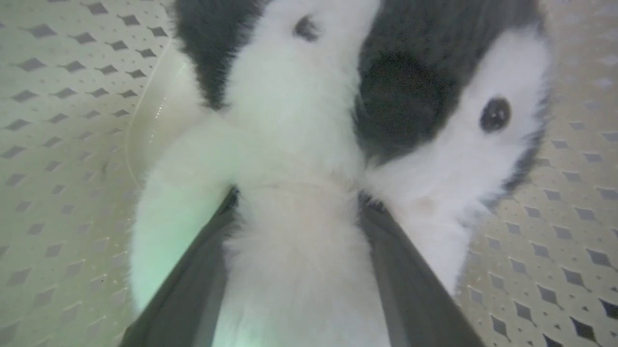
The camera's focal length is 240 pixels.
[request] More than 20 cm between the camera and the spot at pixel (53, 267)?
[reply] no
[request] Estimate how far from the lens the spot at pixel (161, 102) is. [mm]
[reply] 158 mm
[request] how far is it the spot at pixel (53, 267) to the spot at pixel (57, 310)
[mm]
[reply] 19 mm
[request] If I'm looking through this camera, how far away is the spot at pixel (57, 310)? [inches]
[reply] 3.8 in
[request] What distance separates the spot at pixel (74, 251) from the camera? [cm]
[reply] 11.2 cm
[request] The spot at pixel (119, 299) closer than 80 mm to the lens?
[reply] no
